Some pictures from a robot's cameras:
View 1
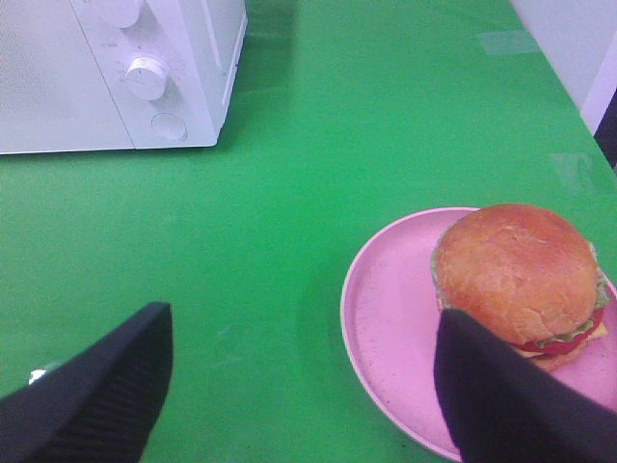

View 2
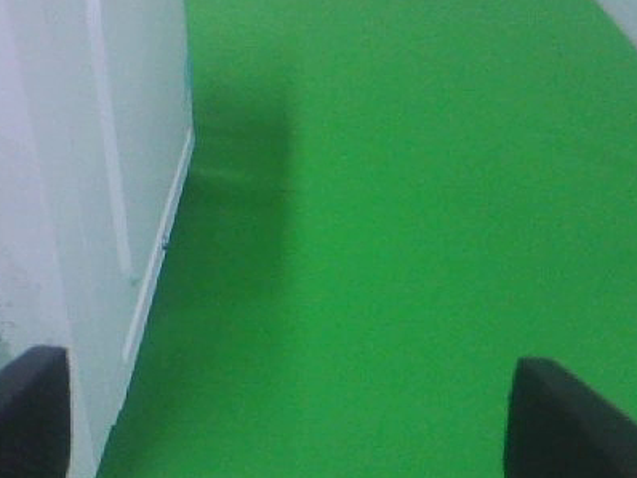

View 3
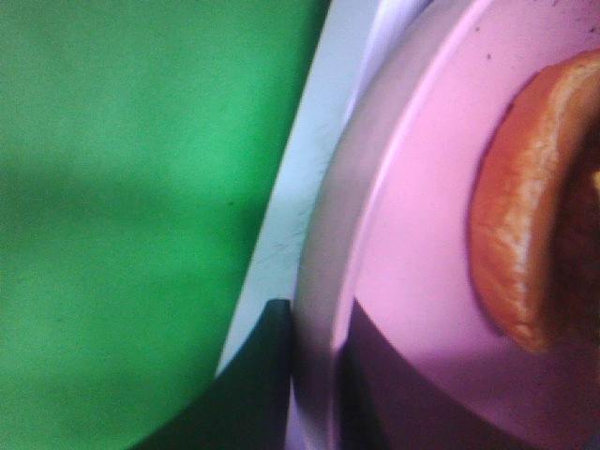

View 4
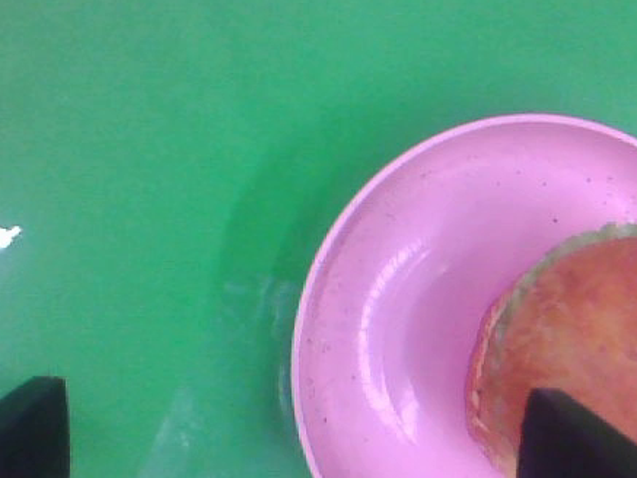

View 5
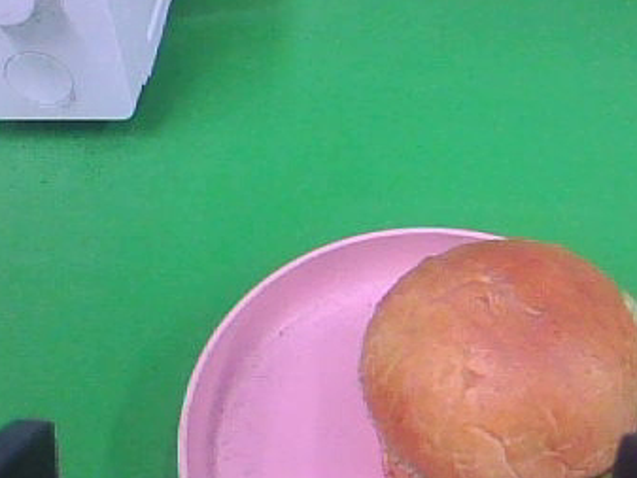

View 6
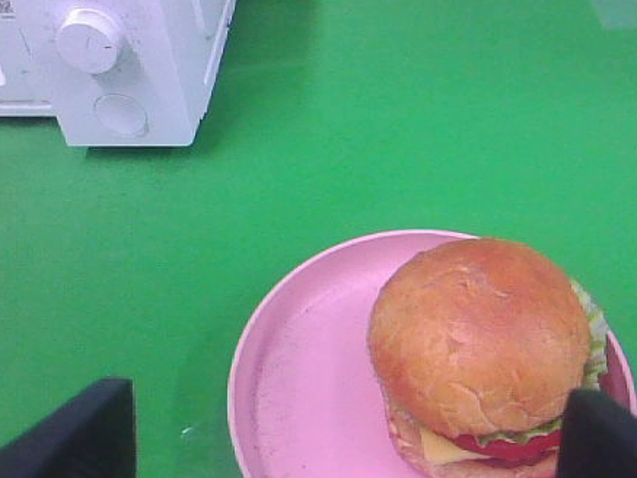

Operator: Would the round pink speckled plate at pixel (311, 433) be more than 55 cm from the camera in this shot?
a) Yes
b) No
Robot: b)
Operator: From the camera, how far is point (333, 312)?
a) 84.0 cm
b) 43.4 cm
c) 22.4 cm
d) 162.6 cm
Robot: b)
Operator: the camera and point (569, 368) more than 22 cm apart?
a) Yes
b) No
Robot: a)
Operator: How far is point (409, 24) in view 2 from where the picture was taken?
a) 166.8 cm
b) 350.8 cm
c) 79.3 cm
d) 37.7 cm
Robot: c)
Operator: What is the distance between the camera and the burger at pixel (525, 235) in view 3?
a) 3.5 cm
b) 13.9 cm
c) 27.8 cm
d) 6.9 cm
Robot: b)
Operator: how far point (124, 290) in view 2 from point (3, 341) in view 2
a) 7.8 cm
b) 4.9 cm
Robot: a)
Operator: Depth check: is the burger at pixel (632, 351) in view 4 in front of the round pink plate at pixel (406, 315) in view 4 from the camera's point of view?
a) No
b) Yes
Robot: b)
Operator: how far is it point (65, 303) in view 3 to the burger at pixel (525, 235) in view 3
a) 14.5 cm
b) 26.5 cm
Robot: a)
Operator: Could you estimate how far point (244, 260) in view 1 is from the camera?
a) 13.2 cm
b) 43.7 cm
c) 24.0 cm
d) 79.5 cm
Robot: b)
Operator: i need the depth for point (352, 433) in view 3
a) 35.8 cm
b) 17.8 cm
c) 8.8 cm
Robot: c)
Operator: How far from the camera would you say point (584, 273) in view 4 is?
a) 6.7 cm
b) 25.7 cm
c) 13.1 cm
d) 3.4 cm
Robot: b)
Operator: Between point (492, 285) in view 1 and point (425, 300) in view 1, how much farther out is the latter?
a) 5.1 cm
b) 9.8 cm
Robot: b)
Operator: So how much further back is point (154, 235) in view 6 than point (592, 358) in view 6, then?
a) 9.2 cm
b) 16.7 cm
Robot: b)
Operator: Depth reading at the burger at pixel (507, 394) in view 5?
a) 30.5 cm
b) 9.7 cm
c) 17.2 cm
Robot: a)
